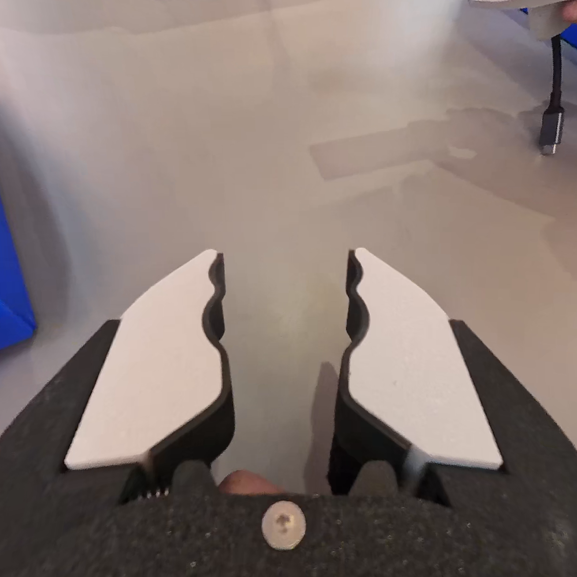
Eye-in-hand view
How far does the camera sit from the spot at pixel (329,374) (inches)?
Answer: about 6.9 in
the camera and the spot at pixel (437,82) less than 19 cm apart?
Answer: no
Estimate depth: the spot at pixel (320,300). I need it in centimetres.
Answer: about 19.5 cm
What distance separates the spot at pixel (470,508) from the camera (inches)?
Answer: about 2.2 in
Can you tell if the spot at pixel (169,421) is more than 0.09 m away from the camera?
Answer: no
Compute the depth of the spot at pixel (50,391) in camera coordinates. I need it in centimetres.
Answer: about 7.3 cm
